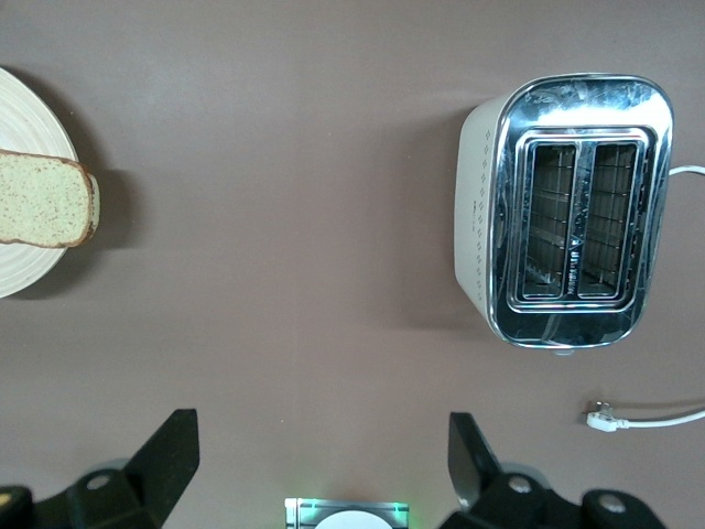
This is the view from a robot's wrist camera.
Q: Would moving the gripper 20 in in its pointing direction leave it still before the toaster located at (564, 159)?
A: No.
Q: Side of the toaster located at (564, 159) with respect to the end effector: left or right?
A: Right.
